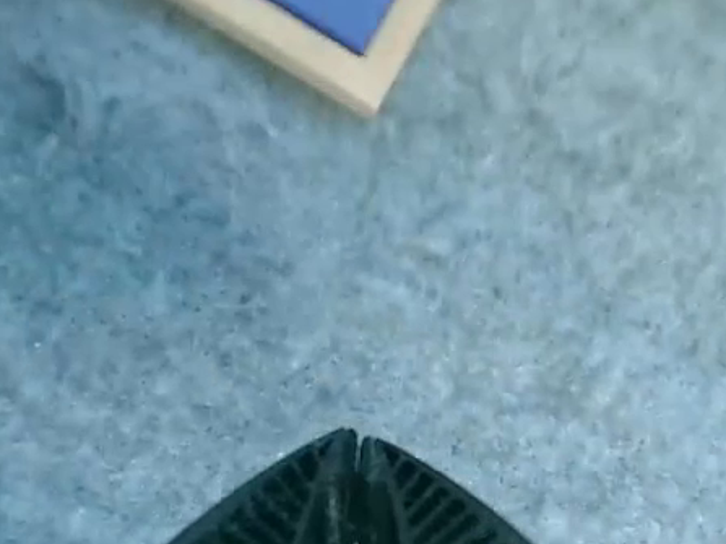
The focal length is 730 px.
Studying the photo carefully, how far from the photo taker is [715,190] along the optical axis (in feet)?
0.703

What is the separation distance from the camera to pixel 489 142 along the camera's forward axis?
8.01 inches

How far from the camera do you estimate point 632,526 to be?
0.649ft

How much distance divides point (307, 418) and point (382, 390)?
0.021 m

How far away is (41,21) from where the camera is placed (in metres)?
0.187

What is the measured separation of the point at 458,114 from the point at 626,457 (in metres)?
0.106

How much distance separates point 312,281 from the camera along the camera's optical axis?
0.190 metres

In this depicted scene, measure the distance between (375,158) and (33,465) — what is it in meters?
0.112

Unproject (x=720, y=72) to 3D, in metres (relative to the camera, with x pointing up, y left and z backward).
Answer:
(0.060, -0.108, -0.220)

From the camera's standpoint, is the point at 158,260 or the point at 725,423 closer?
the point at 158,260

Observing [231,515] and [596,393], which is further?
[596,393]

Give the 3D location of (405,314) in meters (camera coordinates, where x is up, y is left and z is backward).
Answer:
(-0.011, -0.011, -0.193)

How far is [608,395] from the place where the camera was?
0.200m

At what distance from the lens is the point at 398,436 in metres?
0.190

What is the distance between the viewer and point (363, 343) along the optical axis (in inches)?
7.49

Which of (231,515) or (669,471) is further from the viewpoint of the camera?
(669,471)

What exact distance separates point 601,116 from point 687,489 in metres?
0.110
